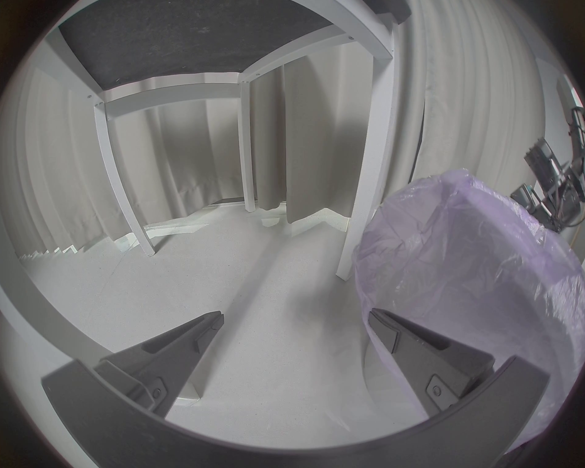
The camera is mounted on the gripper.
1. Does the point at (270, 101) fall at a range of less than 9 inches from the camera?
no
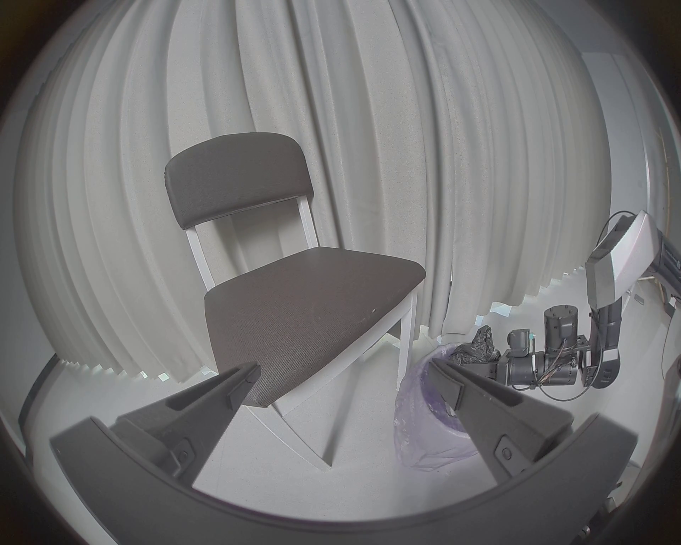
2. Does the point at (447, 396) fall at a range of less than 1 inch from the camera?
no
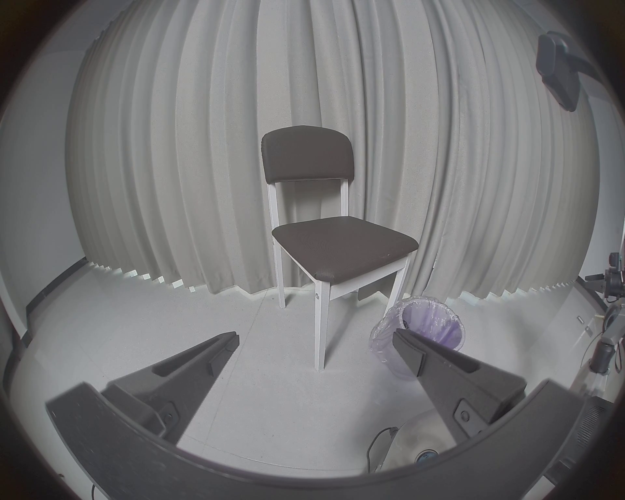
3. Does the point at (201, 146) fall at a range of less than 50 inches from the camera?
yes
